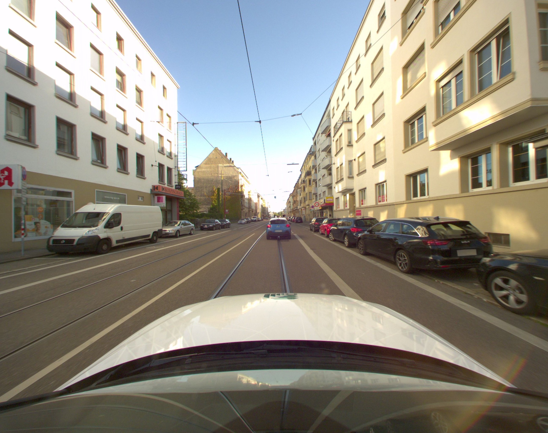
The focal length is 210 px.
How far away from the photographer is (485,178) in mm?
7864

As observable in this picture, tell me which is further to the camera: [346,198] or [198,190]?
[198,190]

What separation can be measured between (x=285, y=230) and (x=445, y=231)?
916cm

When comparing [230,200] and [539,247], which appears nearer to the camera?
[539,247]

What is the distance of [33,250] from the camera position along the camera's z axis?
994 centimetres

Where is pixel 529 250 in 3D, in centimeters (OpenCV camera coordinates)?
(412, 57, 336)

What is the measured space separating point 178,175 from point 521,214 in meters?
32.5

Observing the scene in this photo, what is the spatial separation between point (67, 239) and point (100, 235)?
1144 millimetres

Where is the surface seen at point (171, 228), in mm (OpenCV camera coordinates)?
(-8717, 1033, 16741)

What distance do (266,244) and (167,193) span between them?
1522cm

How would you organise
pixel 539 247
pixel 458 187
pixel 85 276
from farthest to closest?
pixel 458 187 > pixel 85 276 > pixel 539 247

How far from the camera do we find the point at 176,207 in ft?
80.6

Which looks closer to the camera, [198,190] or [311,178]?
[311,178]

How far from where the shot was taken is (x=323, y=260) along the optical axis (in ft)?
23.4

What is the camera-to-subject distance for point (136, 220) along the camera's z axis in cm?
1194

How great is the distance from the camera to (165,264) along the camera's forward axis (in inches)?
269

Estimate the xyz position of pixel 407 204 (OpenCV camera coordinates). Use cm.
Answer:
(764, -65, 1207)

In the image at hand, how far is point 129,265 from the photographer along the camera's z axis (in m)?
6.99

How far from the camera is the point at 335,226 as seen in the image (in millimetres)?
12178

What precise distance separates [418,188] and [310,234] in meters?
8.26

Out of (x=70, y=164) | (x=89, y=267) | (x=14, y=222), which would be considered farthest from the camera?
(x=70, y=164)

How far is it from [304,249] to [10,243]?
13.5 m

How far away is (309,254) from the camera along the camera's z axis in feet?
26.7
